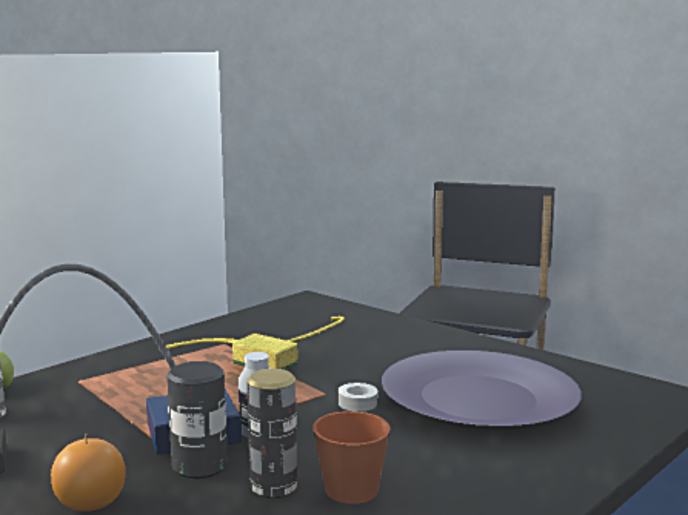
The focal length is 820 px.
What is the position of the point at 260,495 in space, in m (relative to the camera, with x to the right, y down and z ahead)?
(-0.092, 0.263, 0.905)

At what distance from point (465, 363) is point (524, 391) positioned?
0.11 metres

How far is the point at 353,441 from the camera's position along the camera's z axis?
0.95 meters

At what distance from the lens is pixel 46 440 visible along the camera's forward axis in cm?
102.9

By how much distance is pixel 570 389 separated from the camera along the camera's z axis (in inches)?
45.71

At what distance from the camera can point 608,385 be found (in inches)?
48.39

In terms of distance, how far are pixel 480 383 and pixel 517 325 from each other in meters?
1.49

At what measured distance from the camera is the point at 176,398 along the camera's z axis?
0.92 m

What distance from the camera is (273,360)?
4.078 feet

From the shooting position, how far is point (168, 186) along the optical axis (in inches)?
68.21

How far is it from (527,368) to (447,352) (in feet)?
0.40

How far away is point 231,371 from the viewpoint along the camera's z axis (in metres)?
1.26

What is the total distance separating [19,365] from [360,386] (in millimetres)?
742

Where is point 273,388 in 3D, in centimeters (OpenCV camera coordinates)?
(-7.5, 13.9, 87.0)

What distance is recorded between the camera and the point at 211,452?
93.7 centimetres

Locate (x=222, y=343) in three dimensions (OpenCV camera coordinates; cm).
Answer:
(-20.7, 14.7, 138.9)
